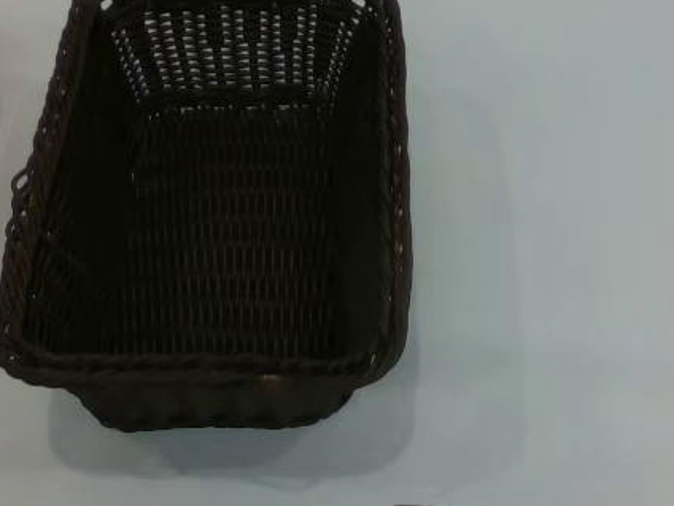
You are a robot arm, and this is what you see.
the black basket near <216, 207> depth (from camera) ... 60.0 cm
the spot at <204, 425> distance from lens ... 50.4 cm
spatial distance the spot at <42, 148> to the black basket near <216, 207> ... 12.6 cm
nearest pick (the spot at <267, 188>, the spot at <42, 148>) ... the spot at <42, 148>
